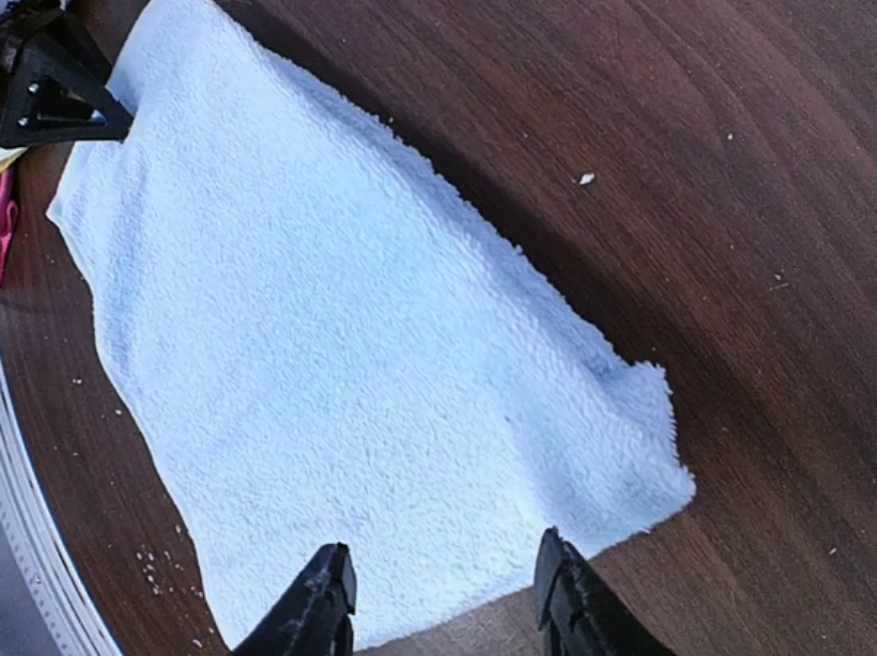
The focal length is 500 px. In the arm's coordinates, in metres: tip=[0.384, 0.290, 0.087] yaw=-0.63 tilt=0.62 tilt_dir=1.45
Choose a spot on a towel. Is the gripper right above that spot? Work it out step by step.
Towel: pixel (340, 363)
Spot straight below the gripper: (499, 504)
Offset right in the picture: about -0.056 m
Offset up in the picture: about 0.043 m
Picture right, in the arm's axes = (cos(yaw), sin(yaw)) = (cos(-0.63), sin(-0.63)) = (0.808, -0.589)
Picture up, in the arm's axes = (-sin(yaw), cos(yaw)) = (0.589, 0.808)
Move = offset right * picture right + offset up * picture up = -0.056 * (0.808, -0.589) + 0.043 * (0.589, 0.808) = (-0.020, 0.068) m
Target = tip + move = (0.384, 0.290) + (-0.020, 0.068) = (0.364, 0.358) m
Distance to move = sqrt((-0.020)^2 + 0.068^2) = 0.071 m
Lined up (within 0.02 m)? 0.071 >= 0.02, so no
